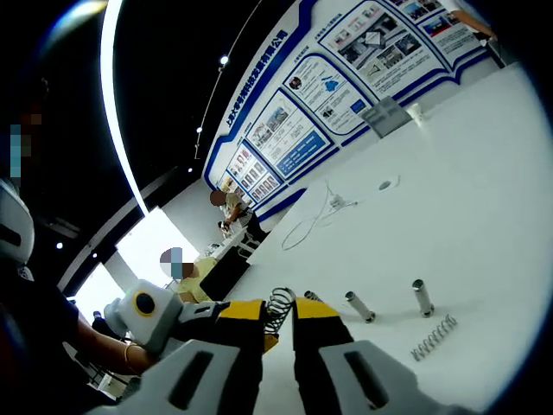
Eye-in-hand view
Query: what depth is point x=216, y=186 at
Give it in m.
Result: Approximately 4.703 m
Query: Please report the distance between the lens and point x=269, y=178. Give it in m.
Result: Approximately 3.359 m
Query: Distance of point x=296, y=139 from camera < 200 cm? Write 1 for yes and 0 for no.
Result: 0
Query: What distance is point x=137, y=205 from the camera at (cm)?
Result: Approximately 356.1 cm
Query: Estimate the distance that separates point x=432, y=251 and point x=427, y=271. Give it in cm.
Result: Approximately 3.3 cm
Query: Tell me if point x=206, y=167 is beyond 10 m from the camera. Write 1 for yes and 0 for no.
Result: 0
